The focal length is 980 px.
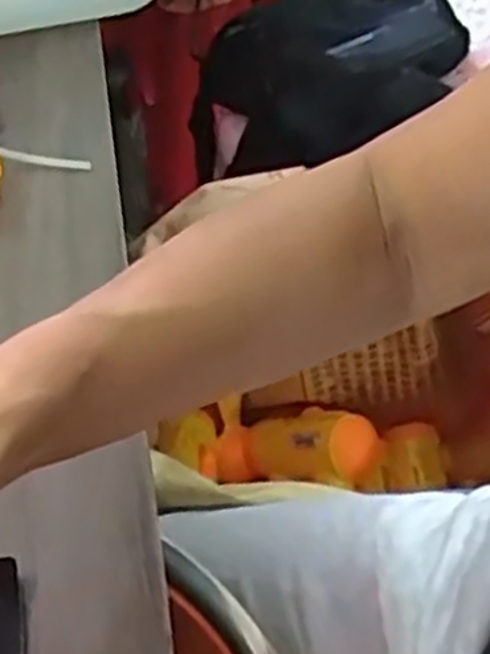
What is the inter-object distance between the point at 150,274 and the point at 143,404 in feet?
0.138

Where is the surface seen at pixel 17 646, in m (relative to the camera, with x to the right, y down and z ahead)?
(-0.077, 0.108, 0.337)

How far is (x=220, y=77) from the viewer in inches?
36.93

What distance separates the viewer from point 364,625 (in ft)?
1.603

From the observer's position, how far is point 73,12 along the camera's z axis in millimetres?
546

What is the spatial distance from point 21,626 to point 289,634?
0.696 ft

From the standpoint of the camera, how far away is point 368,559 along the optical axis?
0.517m

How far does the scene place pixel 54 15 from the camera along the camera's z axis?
542 millimetres

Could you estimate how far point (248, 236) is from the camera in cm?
34.0

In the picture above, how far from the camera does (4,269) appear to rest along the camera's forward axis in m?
0.454

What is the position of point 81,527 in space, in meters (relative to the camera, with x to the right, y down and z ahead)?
(-0.060, 0.073, 0.363)

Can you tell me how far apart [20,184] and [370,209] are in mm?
199

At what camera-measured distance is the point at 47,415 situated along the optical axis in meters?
0.280

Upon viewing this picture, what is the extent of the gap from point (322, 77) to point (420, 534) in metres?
0.566

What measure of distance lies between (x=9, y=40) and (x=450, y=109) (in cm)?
29.1

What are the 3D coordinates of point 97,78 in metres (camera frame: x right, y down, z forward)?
(-0.080, -0.134, 0.521)

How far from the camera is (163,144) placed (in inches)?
51.32
